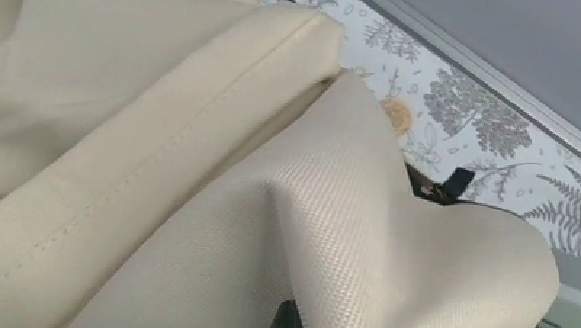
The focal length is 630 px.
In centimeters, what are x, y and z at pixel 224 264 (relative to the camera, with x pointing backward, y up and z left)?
(-14.9, -2.4, 1.6)

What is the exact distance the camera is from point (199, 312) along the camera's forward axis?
150 mm

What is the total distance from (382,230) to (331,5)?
39.6 centimetres

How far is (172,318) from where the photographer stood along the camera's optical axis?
153 millimetres

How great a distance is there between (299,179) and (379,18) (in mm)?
396

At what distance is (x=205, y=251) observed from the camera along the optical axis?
15.1 centimetres

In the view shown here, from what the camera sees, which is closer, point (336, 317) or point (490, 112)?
point (336, 317)

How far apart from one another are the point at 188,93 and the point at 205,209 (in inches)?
2.81

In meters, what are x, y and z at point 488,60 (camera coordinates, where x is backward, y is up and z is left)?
(-0.544, 0.089, -0.173)

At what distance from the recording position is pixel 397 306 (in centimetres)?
11.9

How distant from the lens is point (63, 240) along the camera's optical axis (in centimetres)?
19.6

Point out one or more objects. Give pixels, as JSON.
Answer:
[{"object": "student bag", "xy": [74, 158]}]

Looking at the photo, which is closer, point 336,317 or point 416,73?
point 336,317

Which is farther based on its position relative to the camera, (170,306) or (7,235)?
(7,235)

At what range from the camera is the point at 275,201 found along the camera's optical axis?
138mm

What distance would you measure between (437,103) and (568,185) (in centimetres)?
12.0

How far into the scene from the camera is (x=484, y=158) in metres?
0.47

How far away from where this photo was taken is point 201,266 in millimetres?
151
